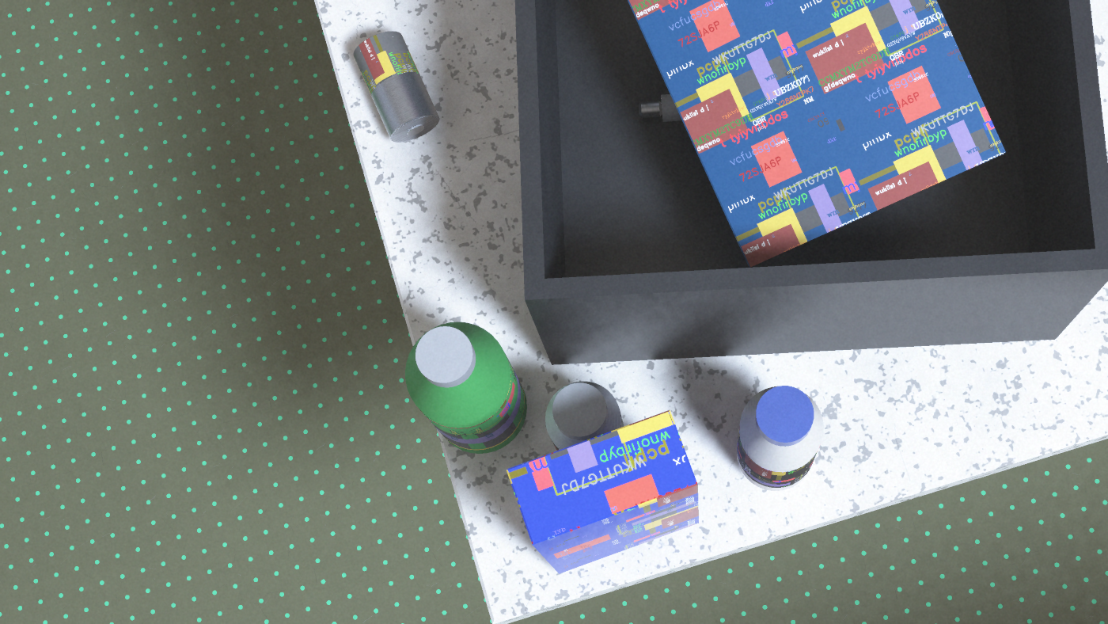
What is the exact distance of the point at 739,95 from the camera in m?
0.998

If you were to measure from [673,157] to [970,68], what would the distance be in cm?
19.0

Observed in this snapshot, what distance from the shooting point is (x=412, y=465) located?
1.825m

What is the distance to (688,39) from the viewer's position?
1.002 m

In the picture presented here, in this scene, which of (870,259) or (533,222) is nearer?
(533,222)

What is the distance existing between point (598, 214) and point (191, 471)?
33.84 inches

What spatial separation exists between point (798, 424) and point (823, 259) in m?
0.183

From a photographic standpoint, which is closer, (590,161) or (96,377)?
(590,161)

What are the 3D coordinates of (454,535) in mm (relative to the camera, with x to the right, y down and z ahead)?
(-99, 223, 1805)

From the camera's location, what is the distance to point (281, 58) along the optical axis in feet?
6.349

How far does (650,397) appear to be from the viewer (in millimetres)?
1087

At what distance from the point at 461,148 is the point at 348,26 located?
4.37 inches

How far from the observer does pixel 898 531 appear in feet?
5.811

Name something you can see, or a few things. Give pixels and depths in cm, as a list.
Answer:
- bottle (581,413): 99.4 cm
- battery (396,86): 110.9 cm

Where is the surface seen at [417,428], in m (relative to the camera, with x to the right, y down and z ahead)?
(-0.138, 0.118, 1.833)

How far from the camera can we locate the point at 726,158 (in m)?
1.004

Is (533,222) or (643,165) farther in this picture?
(643,165)

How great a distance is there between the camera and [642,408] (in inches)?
42.75
